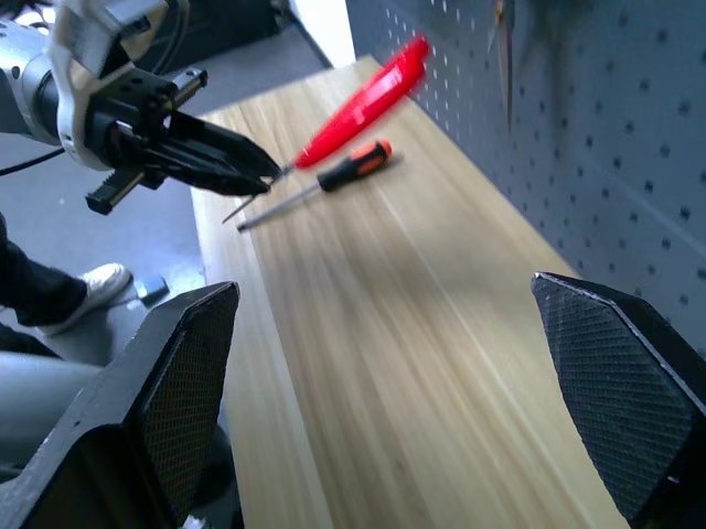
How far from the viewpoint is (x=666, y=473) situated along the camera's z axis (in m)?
0.063

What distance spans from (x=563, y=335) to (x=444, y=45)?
0.389 metres

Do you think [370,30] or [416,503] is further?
[370,30]

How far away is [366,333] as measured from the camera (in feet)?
1.109

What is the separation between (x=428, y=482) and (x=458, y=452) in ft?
0.085

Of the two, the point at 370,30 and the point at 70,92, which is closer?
the point at 70,92

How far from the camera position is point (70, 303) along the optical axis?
122.3cm

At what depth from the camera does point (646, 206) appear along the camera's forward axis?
24.8 cm

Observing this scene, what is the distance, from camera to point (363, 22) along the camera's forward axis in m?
0.617

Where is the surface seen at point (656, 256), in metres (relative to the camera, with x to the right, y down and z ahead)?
(0.183, -0.005, 0.254)

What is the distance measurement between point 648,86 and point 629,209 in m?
0.075

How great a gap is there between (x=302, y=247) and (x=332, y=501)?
0.219 m

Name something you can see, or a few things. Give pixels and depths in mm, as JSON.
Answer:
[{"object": "small screwdriver", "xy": [321, 183], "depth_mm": 453}]

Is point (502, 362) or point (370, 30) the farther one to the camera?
point (370, 30)

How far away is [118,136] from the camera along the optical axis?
0.257m

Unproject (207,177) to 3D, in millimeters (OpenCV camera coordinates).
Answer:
(-86, -53, 268)

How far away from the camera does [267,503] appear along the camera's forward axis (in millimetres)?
281

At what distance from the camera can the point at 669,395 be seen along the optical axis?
0.202ft
